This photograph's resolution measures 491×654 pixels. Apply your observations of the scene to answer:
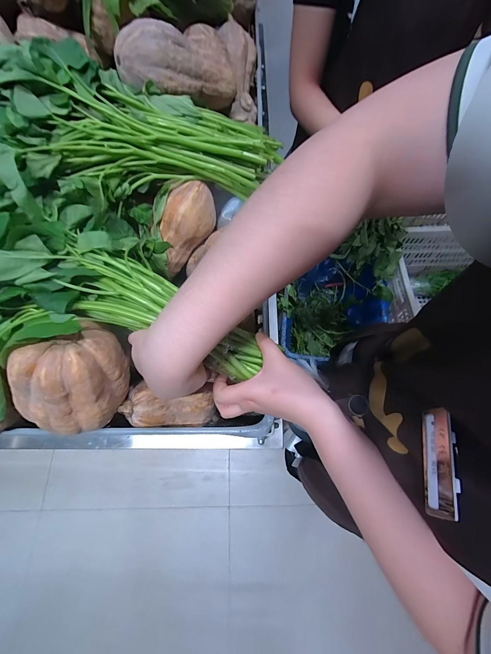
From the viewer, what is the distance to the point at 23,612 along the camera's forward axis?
1.121m

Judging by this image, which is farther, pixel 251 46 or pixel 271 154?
pixel 251 46

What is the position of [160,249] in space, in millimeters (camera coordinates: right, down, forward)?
(-126, -114, 414)

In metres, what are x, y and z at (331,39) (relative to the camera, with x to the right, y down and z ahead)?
(0.171, -0.574, 0.558)

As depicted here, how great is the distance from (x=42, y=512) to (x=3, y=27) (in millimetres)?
1518

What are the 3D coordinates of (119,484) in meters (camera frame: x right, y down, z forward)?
(-0.545, 0.685, 1.213)

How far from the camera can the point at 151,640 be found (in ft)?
3.609

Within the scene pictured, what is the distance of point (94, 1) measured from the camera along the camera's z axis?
1.423 feet

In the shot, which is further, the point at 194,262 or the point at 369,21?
the point at 369,21

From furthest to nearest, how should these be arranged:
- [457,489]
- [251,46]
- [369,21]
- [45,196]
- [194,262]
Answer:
[251,46] > [369,21] > [194,262] > [45,196] > [457,489]

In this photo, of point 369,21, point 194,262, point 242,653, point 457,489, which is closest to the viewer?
point 457,489

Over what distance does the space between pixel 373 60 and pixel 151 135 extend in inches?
21.49

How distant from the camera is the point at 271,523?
3.792ft

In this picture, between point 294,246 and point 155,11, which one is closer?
point 294,246

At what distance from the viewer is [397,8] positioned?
500mm

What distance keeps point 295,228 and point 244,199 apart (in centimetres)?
27.5

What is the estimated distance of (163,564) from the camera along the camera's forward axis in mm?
1163

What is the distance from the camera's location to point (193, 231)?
410 millimetres

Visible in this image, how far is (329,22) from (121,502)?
160.6cm

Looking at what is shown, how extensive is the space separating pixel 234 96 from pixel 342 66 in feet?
0.907

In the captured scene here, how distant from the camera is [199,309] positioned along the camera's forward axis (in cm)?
20.1

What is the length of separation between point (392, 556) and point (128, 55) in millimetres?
669

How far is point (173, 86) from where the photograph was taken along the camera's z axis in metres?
0.430
